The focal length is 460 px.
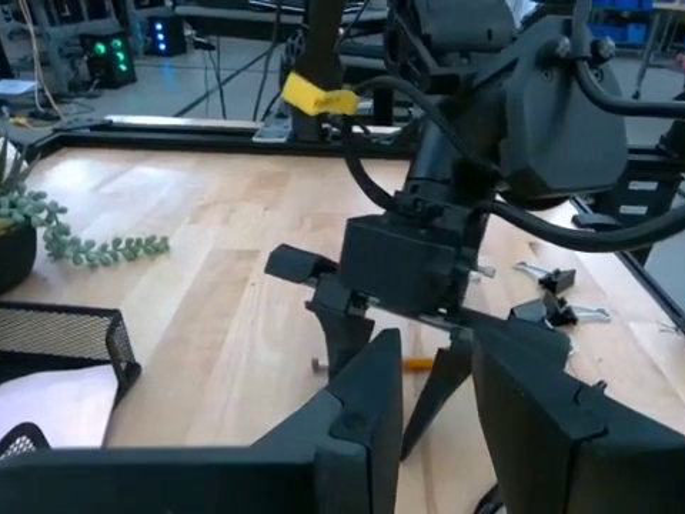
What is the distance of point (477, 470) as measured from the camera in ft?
0.845

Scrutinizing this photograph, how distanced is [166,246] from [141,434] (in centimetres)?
22.7

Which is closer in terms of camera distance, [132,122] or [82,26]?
[132,122]

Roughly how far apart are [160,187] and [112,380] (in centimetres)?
35.0

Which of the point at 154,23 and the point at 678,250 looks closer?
the point at 678,250

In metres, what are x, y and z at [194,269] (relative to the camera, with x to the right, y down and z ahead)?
(-0.136, 0.011, 0.446)

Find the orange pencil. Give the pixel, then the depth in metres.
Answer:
(420, 363), 0.332 metres

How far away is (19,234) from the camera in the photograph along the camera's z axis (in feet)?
1.310

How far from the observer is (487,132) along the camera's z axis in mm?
213

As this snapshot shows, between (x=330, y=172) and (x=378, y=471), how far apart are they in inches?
24.40

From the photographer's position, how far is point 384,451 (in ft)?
0.231

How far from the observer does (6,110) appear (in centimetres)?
382.7

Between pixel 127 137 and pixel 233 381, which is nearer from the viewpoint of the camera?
pixel 233 381

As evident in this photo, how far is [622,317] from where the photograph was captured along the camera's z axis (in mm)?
376

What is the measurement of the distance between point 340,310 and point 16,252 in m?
0.295

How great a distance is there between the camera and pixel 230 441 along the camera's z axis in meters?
0.280

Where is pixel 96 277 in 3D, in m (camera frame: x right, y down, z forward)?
(-0.218, 0.019, 0.435)

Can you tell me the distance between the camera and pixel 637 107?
17.6 centimetres
